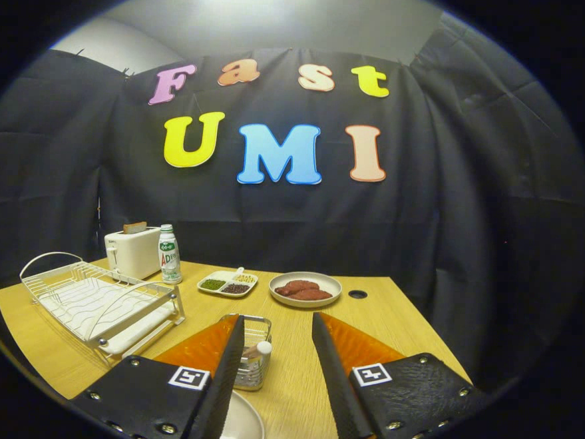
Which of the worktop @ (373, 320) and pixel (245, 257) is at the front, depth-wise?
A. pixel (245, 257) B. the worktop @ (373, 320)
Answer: B.
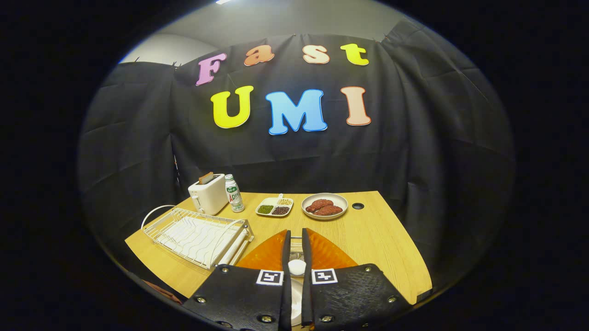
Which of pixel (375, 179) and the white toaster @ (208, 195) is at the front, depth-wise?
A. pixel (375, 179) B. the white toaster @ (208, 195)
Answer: B.
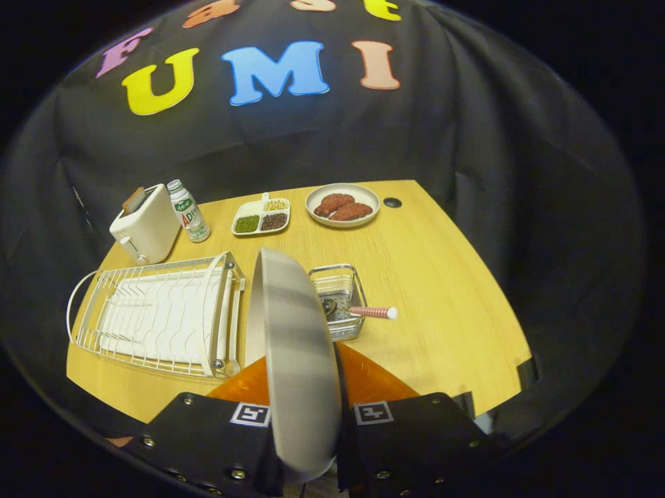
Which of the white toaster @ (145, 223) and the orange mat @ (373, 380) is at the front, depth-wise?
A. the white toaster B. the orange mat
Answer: B.
